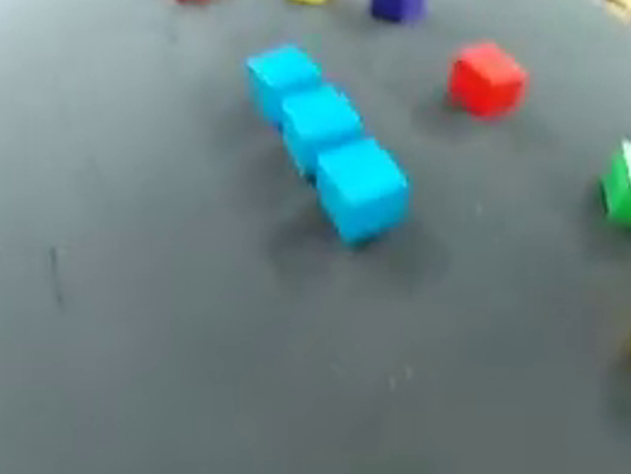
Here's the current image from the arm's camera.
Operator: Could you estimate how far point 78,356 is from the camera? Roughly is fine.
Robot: 210mm
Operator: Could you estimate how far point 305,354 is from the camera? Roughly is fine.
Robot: 208mm
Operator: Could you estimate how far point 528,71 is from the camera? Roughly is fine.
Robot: 323mm
